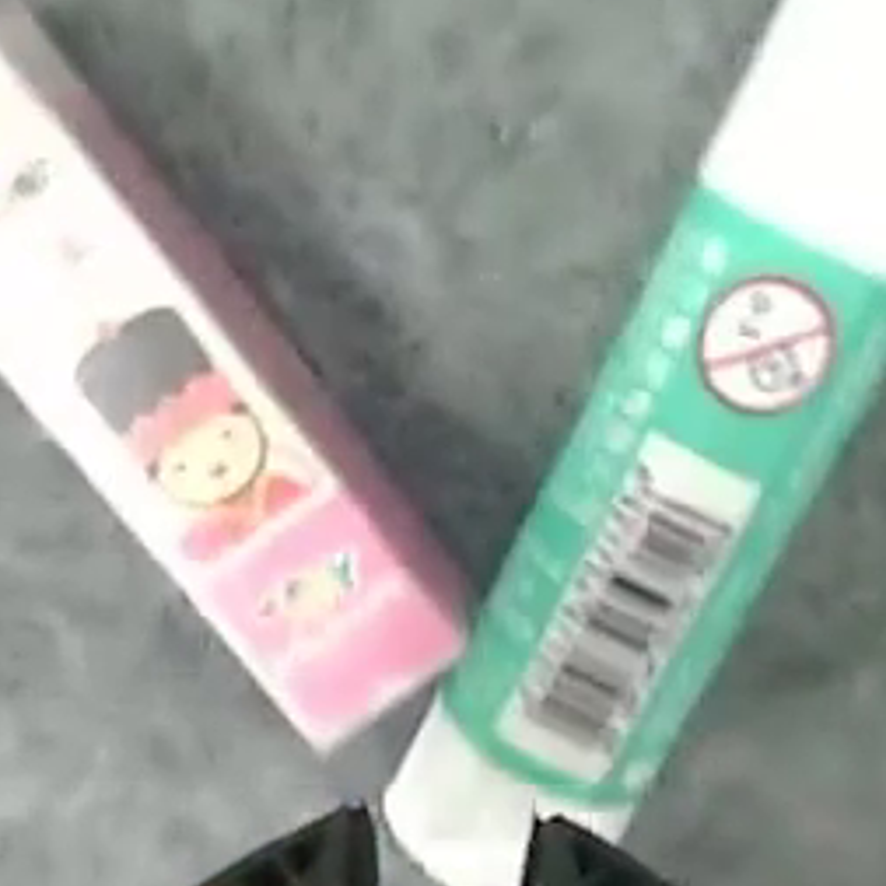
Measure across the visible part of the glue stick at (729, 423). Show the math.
Actual span: about 1.9 cm
Edge pixels: (608, 357), (823, 475)
Span in pixels = sqrt((823 - 608)^2 + (475 - 357)^2) = 245 px
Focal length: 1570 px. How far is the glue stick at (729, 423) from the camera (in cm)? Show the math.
Depth = focal length * actual span / span in pixels = 1570 * 1.9 / 245 = 12.2 cm
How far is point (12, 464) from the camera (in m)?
0.136
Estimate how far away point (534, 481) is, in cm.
13.7
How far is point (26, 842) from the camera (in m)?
0.150
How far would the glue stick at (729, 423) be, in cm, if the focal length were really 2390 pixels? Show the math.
Depth = focal length * actual span / span in pixels = 2390 * 1.9 / 245 = 18.5 cm
